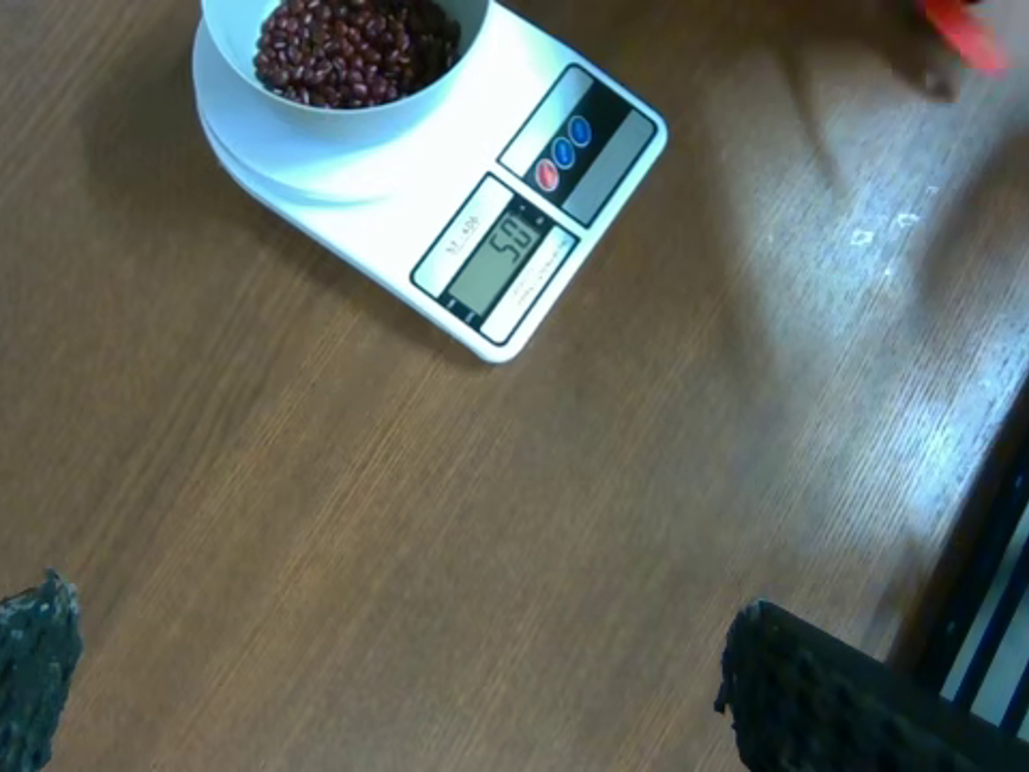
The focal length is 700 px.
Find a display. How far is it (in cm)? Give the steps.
Location: (504, 249)
Edges: (465, 303), (526, 220)
Size in the image = √((526 − 465)² + (303 − 220)²) = 103 px
Physical size ≈ 5.1 cm
Distance = focal length × physical size ÷ size in the image = 700 × 5.1 ÷ 103 = 34.7 cm
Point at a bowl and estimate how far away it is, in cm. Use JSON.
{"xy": [322, 125], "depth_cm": 29.3}
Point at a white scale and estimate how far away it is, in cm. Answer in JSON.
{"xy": [466, 211], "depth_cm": 33.1}
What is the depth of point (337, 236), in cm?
32.6
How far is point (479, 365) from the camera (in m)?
0.339
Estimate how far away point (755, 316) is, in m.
0.343
